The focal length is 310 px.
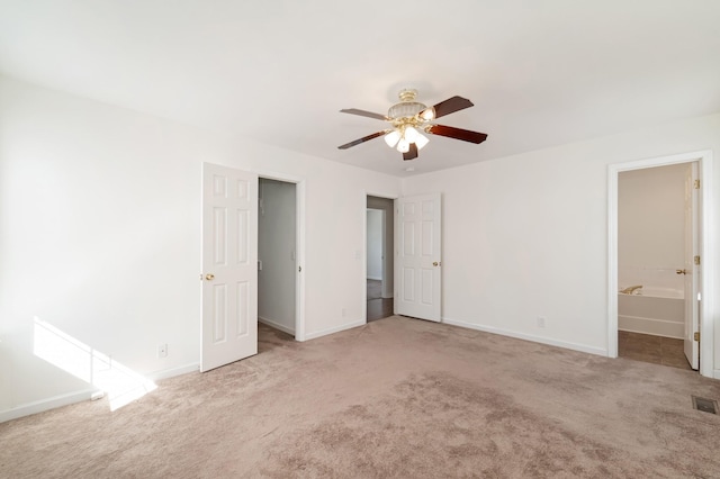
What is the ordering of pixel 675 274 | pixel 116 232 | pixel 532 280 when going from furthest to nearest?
pixel 675 274 > pixel 532 280 > pixel 116 232

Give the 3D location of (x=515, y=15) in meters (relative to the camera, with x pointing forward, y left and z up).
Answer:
(1.60, -0.82, 1.17)

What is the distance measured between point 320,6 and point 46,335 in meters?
3.09

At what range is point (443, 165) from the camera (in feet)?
15.5

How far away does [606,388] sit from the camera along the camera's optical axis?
8.97 ft

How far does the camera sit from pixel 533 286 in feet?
13.4

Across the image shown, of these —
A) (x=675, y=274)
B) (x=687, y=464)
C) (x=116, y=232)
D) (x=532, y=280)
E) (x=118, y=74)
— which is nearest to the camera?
(x=687, y=464)

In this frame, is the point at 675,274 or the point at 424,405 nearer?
the point at 424,405

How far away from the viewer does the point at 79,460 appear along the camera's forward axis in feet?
6.07

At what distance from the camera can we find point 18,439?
2.04 m

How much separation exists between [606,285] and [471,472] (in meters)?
2.95

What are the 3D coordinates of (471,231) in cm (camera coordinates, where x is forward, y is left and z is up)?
(469, -172, 13)

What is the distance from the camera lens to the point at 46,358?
240 cm

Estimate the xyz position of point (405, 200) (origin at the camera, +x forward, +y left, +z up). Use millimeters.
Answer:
(5352, -797, 679)

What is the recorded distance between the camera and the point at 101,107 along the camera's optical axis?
2.65 metres

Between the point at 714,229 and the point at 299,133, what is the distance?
13.9 ft

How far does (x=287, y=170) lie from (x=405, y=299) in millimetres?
2976

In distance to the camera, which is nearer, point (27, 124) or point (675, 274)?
point (27, 124)

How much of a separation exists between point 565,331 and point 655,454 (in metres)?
2.07

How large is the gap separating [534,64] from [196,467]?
3.29 metres

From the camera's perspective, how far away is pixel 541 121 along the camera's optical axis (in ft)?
9.97

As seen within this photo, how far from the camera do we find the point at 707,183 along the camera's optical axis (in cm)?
298

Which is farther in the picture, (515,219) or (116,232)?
(515,219)
